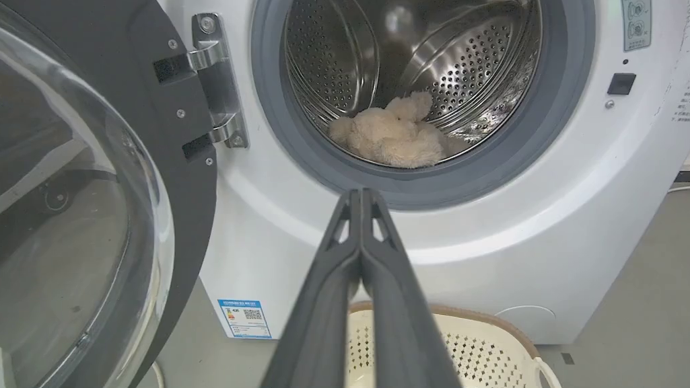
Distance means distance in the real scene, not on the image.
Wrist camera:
The vector from point (288, 130) to point (688, 45) has a length of 41.6 cm.
Along the camera's viewing axis, point (688, 45) is 27.4 cm out.
The distance from the camera to point (112, 32) is 25.6 cm.
Looking at point (416, 134) and point (30, 22), the one further back is point (416, 134).
Point (619, 267) lies at roughly 43.4 cm from the camera.
